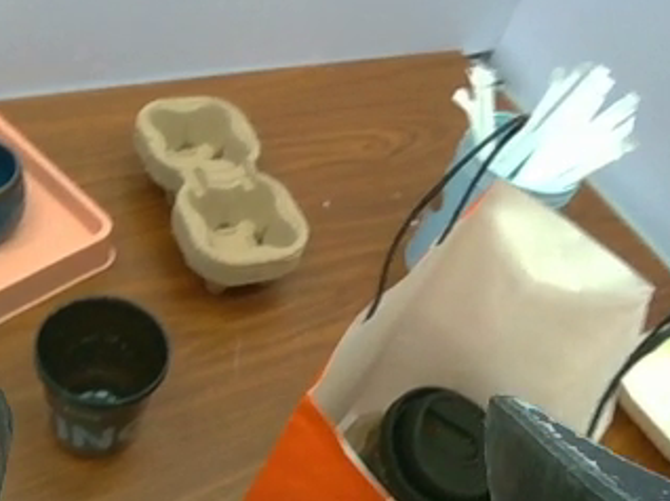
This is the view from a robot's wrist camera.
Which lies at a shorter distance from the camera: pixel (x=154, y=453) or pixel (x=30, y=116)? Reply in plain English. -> That's pixel (x=154, y=453).
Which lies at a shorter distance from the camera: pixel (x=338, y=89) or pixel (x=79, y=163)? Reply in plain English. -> That's pixel (x=79, y=163).
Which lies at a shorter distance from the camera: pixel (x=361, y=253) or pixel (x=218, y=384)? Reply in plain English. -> That's pixel (x=218, y=384).
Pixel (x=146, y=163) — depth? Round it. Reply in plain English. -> About 74cm from the camera.
